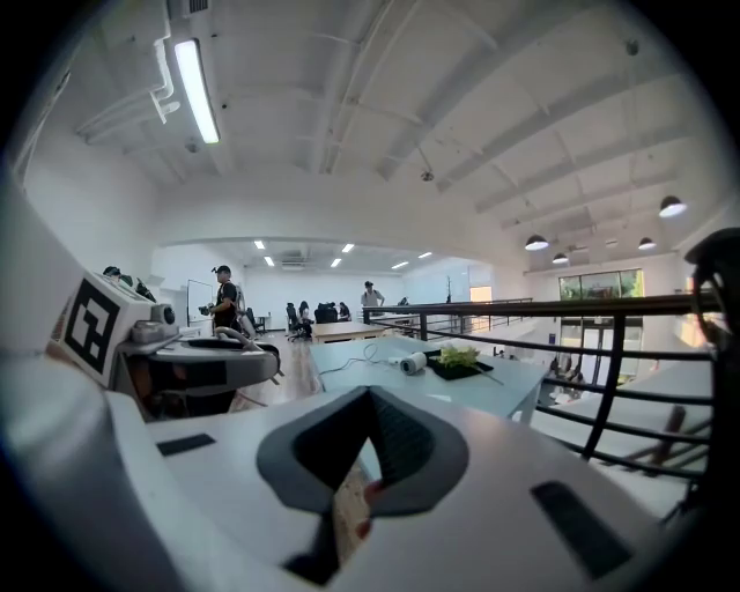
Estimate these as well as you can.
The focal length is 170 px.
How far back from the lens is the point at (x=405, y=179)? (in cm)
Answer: 318.1
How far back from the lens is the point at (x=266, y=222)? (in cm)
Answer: 231.6
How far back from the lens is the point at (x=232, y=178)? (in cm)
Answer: 208.8
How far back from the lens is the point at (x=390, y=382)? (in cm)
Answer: 61.7
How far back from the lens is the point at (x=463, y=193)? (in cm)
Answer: 351.3
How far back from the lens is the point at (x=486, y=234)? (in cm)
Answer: 410.7
